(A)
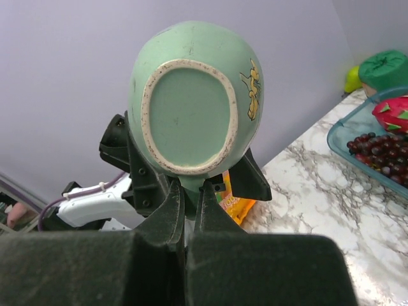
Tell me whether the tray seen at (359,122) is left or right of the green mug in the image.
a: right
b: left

a

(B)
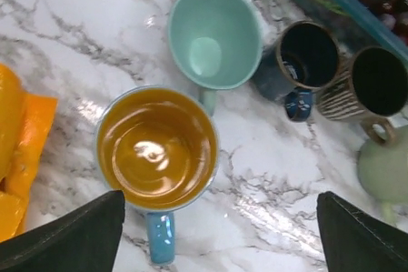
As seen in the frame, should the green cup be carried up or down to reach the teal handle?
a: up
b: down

b

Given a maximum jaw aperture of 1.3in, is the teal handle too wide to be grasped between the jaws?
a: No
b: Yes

a

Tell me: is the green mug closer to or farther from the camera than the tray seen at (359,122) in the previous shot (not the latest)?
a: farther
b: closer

b

